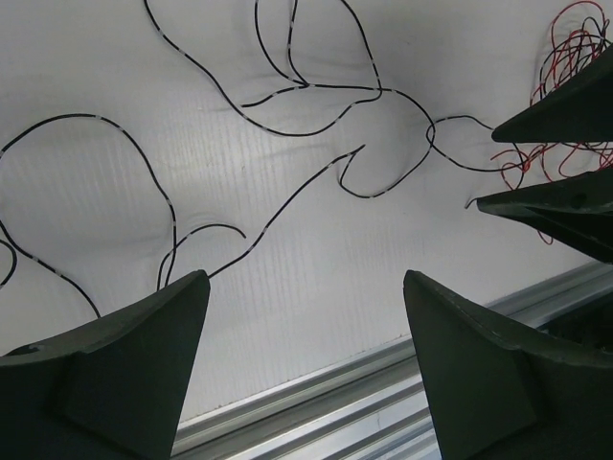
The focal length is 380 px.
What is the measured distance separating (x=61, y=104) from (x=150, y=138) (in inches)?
1.70

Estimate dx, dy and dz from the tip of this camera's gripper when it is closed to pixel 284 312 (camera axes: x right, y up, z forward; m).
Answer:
(-0.006, -0.034, 0.110)

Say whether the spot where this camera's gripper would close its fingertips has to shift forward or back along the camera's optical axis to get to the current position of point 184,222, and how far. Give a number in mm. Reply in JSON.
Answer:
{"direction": "forward", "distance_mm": 72}

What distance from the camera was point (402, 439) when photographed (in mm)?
332

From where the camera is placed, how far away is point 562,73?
1.028 feet

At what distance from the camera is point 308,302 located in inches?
10.43

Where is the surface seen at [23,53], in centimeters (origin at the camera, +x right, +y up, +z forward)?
(-12.9, 8.9, 17.7)

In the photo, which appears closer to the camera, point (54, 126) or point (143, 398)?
point (143, 398)

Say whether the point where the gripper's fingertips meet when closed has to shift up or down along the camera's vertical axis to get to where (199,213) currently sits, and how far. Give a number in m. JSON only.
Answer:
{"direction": "up", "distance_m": 0.033}

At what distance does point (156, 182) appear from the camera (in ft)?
0.69

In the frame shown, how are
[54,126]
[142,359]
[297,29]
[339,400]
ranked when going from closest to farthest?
[142,359] → [54,126] → [297,29] → [339,400]

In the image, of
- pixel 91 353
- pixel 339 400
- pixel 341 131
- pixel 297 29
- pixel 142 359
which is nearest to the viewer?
pixel 91 353

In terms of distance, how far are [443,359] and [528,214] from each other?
0.14 m

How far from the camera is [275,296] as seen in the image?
0.833ft

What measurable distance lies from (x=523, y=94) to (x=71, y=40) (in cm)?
32.4

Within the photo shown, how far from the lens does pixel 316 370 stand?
281 millimetres

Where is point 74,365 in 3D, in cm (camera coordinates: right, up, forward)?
(-3.9, -2.2, 6.6)

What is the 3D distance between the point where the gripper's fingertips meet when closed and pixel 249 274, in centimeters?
9.9

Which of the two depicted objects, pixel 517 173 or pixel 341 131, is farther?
pixel 517 173

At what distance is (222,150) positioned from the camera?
8.74 inches

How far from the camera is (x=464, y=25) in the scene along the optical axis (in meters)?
0.27

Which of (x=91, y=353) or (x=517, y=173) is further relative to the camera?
(x=517, y=173)

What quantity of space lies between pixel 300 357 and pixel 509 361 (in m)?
0.21

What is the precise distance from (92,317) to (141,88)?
130 mm

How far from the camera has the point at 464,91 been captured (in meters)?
0.28

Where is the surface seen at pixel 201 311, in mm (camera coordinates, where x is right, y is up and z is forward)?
(-35, -27, 140)

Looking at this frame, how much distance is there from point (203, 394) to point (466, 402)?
199 mm
